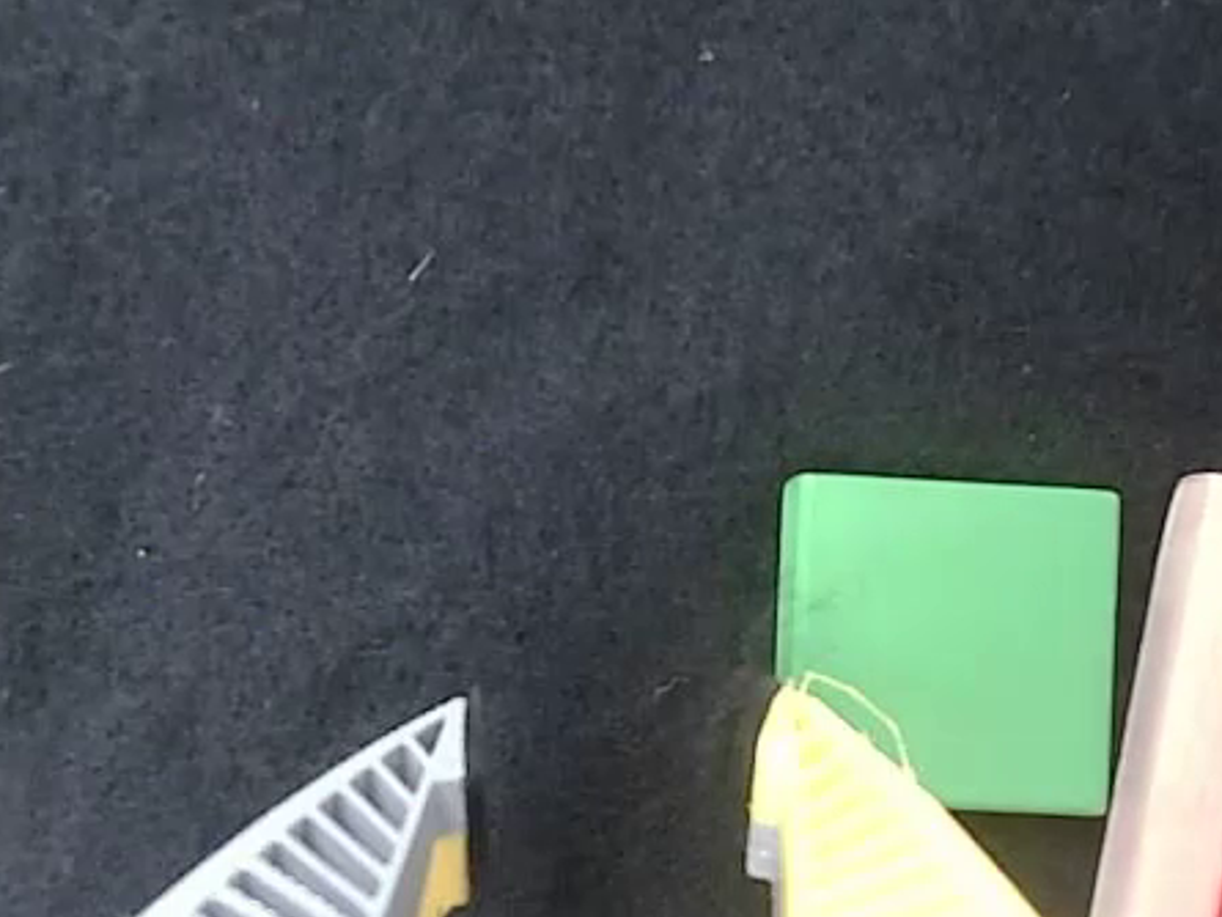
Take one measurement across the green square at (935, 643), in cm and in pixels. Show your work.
True size: about 3.5 cm
Opposite edges: (776, 637), (1117, 651)
Size in pixels = sqrt((1117 - 776)^2 + (651 - 637)^2) = 341 px
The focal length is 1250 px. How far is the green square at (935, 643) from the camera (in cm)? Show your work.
Depth = focal length * true size / size in pixels = 1250 * 3.5 / 341 = 12.8 cm
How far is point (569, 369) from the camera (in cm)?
13.8
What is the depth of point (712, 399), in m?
0.14
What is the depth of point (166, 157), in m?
0.14
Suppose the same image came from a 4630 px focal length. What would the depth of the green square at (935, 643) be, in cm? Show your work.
Depth = focal length * true size / size in pixels = 4630 * 3.5 / 341 = 47.5 cm
